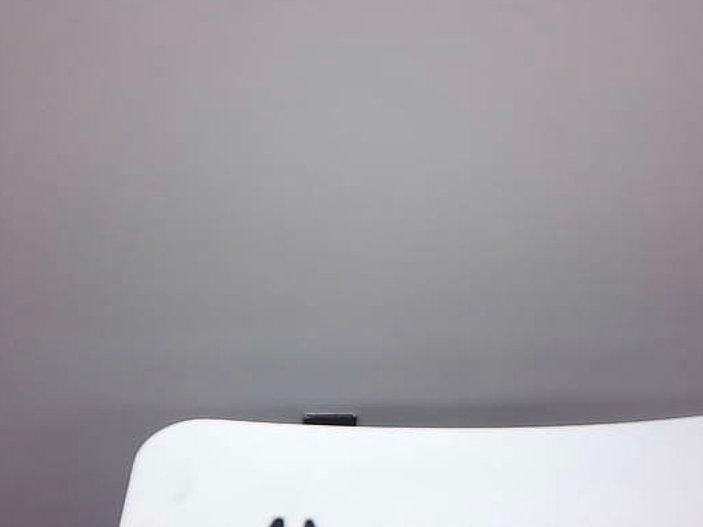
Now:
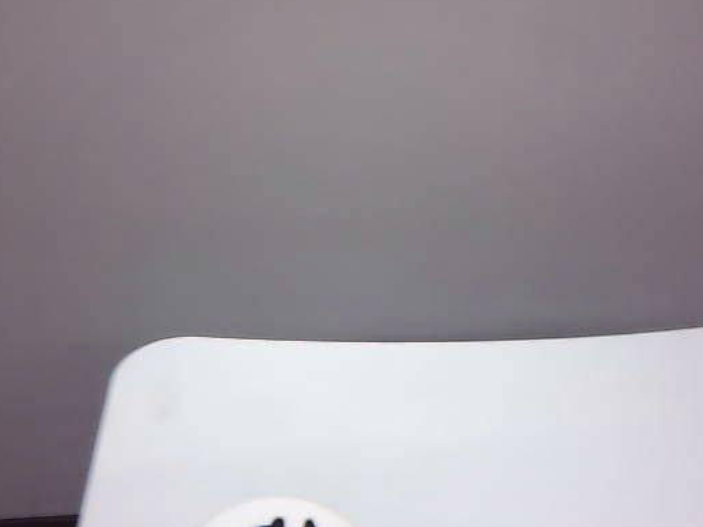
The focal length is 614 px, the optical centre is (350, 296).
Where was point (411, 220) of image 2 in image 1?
[418, 302]
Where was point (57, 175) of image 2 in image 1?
[90, 251]
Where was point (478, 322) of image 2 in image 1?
[480, 399]
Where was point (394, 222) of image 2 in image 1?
[401, 302]
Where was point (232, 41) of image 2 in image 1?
[259, 138]
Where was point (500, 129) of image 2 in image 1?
[503, 222]
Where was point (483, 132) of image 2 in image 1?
[487, 224]
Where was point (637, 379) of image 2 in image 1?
[623, 478]
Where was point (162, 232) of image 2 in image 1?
[182, 305]
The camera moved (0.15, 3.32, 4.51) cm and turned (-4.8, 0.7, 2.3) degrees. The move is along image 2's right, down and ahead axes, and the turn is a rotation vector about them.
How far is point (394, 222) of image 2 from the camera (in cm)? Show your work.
Same point in image 1: (401, 302)
Lens distortion: small
Without the rotation = (401, 302) rotated by (4.8, -0.7, -2.3) degrees = (393, 249)
Disparity in y = 249 − 222 = 27 px
Pixels from centre = 249 − 296 = -47 px
Depth = (focal length × move down − pixels from centre × move ahead) ÷ disparity = (614 × 3.32 − (-47) × 4.51) ÷ 27 = (2038.48 − (-211.97)) ÷ 27 = 2250.45 ÷ 27 = 83.3 cm
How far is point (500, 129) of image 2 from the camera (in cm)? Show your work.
Same point in image 1: (503, 222)
Lens distortion: small
Without the rotation = (503, 222) rotated by (4.8, -0.7, -2.3) degrees = (493, 163)
Disparity in y = 163 − 129 = 34 px
Pixels from centre = 163 − 296 = -133 px
Depth = (focal length × move down − pixels from centre × move ahead) ÷ disparity = (614 × 3.32 − (-133) × 4.51) ÷ 34 = (2038.48 − (-599.83)) ÷ 34 = 2638.31 ÷ 34 = 77.6 cm
